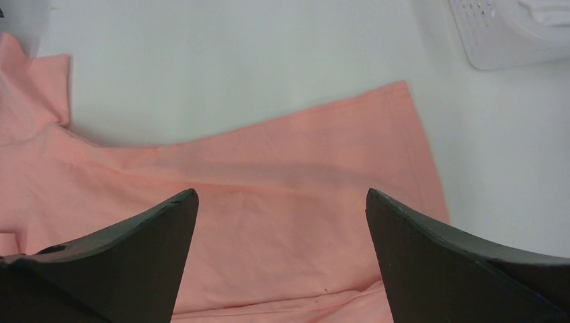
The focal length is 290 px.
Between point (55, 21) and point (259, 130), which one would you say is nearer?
point (259, 130)

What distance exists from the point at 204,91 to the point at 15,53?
244 mm

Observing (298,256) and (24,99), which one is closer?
(298,256)

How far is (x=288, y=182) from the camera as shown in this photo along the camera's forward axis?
29.6 centimetres

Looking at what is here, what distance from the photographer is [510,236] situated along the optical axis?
0.272 meters

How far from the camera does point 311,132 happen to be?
307 mm

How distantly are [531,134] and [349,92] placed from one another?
0.190 metres

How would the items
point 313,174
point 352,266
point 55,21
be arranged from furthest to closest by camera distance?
1. point 55,21
2. point 313,174
3. point 352,266

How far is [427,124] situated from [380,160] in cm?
6.5

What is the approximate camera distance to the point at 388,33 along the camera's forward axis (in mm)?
331

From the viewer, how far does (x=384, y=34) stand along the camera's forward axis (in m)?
0.331

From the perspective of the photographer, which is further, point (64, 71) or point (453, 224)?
point (64, 71)

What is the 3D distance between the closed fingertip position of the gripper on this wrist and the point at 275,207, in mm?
144

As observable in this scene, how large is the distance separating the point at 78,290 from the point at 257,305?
9.12 inches

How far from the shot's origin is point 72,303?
0.206 ft

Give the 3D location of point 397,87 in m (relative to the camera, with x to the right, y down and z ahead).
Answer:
(0.124, -0.082, 0.314)

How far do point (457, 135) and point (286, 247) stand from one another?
210 millimetres

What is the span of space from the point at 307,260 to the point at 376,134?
0.477ft

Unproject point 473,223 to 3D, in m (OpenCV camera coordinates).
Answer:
(0.183, 0.058, 0.277)

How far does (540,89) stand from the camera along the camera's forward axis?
30.5cm

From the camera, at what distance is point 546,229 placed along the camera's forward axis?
272 mm

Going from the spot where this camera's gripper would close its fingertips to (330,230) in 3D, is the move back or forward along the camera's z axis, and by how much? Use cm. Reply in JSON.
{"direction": "forward", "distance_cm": 13.3}

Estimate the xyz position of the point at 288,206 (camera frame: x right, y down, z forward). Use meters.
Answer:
(0.004, 0.043, 0.290)

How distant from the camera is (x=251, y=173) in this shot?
30.0cm

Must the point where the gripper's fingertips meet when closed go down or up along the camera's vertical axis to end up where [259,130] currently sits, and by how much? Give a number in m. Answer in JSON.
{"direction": "up", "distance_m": 0.051}

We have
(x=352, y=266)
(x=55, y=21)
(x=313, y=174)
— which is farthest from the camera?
(x=55, y=21)

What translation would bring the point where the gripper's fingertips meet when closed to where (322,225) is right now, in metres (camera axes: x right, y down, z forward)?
(0.040, 0.044, 0.134)
